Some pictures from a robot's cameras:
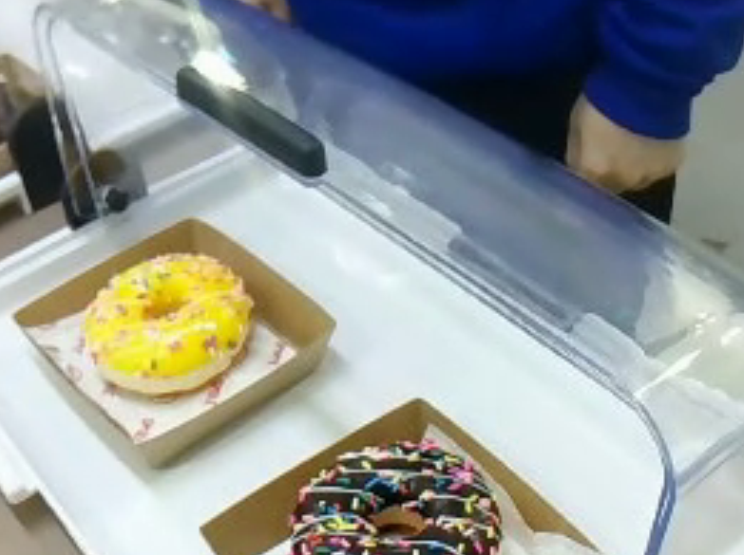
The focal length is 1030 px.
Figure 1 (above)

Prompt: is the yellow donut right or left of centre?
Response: left

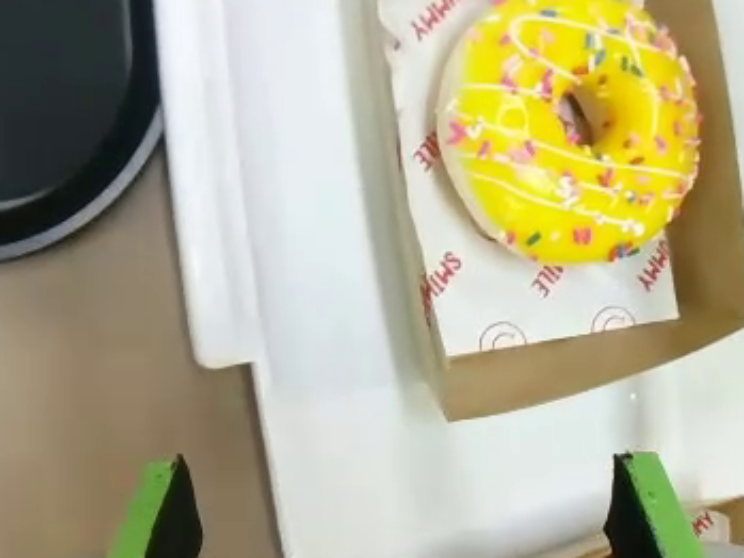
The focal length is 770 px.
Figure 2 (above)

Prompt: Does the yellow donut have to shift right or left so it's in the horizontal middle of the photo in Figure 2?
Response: left

